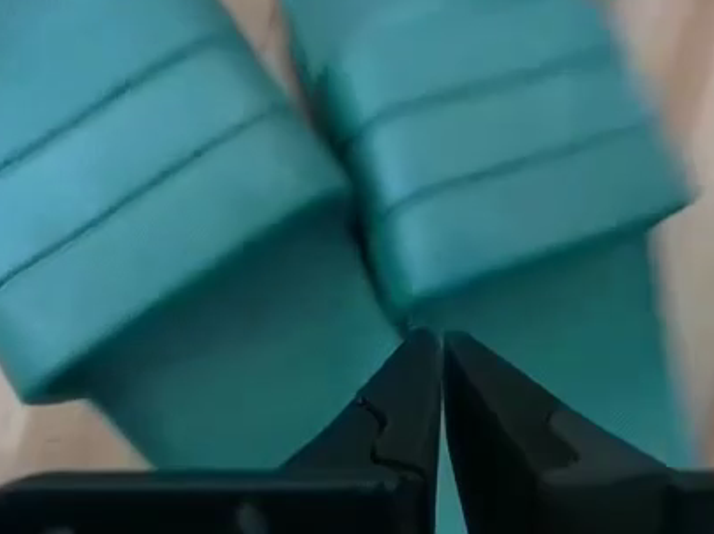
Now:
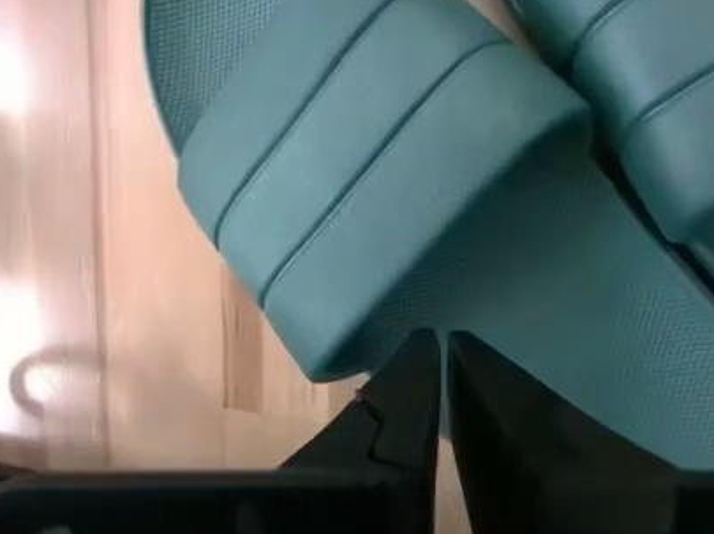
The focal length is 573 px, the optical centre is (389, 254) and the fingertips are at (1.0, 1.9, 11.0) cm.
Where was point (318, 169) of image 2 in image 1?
[82, 183]
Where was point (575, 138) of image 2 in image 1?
[334, 211]
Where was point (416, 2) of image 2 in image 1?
[224, 56]
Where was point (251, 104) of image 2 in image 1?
[17, 97]
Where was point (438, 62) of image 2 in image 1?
[234, 114]
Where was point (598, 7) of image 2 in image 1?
[379, 108]
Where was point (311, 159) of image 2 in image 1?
[75, 171]
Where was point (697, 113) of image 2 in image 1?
[437, 214]
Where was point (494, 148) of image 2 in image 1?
[271, 203]
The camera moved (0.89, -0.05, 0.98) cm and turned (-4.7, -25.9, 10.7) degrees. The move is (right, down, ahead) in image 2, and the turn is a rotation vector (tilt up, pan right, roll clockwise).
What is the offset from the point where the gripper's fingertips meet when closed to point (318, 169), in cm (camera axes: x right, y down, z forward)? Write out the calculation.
In image 1: (82, 183)
Lens distortion: small
Without the rotation = (82, 183) rotated by (4.7, 25.9, -10.7) degrees = (353, 175)
Shift in x = 353 - 318 = 35 px
Pixels from centre = 353 - 389 = -36 px
Depth = (focal length * move right - pixels from centre * move ahead) / shift = (573 * 0.89 - (-36) * 0.98) / 35 = (509.97 - (-35.28)) / 35 = 545.25 / 35 = 15.6 cm
Right of the camera = (x - centre x) * depth / focal length = (318 - 389) * 15.6 / 573 = -1.9 cm
Down from the camera = (y - centre y) * depth / focal length = (169 - 254) * 15.6 / 573 = -2.3 cm
From the fingertips = (right, down, depth) - fingertips = (-1.9, -2.3, 15.6) - (1.0, 1.9, 11.0) = (-2.9, -4.2, 4.6) cm
Would closing now pinch that exact spot? no
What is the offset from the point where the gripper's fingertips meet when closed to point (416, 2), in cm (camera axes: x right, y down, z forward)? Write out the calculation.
In image 1: (224, 56)
Lens distortion: small
Without the rotation = (224, 56) rotated by (4.7, 25.9, -10.7) degrees = (448, 20)
Shift in x = 448 - 416 = 32 px
Pixels from centre = 448 - 389 = 59 px
Depth = (focal length * move right - pixels from centre * move ahead) / shift = (573 * 0.89 - 59 * 0.98) / 32 = (509.97 - 57.82) / 32 = 452.15 / 32 = 14.1 cm
Right of the camera = (x - centre x) * depth / focal length = (416 - 389) * 14.1 / 573 = 0.7 cm
Down from the camera = (y - centre y) * depth / focal length = (2 - 254) * 14.1 / 573 = -6.2 cm
From the fingertips = (right, down, depth) - fingertips = (0.7, -6.2, 14.1) - (1.0, 1.9, 11.0) = (-0.3, -8.1, 3.1) cm
Would closing now pinch that exact spot? no
